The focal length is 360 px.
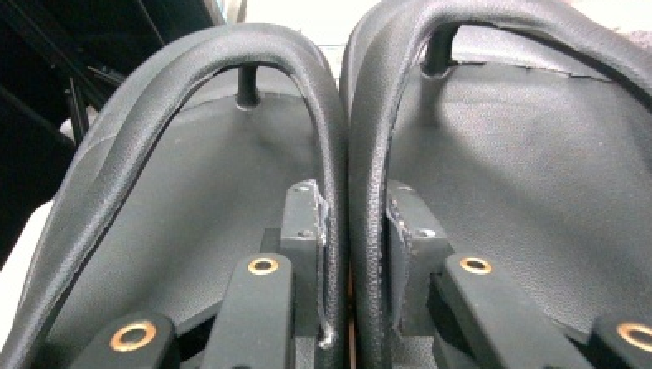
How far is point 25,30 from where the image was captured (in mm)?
713

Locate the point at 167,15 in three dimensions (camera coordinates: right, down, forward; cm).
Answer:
(-34.6, -37.0, 78.1)

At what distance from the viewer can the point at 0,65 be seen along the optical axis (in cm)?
76.8

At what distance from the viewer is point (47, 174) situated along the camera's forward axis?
874 mm

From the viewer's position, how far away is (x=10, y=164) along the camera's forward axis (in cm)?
79.5

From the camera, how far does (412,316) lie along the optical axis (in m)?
0.080

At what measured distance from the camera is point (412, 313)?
80mm

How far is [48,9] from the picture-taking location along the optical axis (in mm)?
743

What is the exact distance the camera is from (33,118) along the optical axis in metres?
0.833

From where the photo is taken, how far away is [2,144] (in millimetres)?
775
